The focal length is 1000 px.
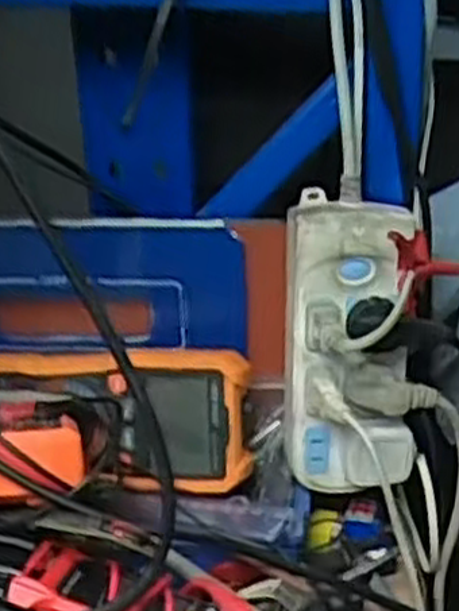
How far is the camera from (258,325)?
0.641 m

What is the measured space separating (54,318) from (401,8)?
280 millimetres

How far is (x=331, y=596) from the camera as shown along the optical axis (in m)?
0.588

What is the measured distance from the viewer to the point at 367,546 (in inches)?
25.25

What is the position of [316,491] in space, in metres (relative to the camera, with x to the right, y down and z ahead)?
(0.056, 0.120, 0.637)

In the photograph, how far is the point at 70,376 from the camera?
61.3 cm

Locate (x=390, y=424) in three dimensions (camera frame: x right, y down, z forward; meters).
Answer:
(0.099, 0.072, 0.604)

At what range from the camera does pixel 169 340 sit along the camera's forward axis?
0.650 m

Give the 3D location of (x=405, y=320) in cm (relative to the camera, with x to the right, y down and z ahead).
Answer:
(10.4, 0.8, 58.7)

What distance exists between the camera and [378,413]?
1.967 ft

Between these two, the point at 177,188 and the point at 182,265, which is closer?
the point at 182,265

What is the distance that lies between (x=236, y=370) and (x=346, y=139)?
0.488ft

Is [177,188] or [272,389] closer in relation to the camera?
[272,389]

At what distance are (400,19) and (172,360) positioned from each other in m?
0.233

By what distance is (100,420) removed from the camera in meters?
0.608

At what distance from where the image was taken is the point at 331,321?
1.913 feet

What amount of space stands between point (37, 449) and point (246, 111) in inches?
12.51

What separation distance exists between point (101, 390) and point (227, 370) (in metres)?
0.075

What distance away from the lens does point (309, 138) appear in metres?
0.625
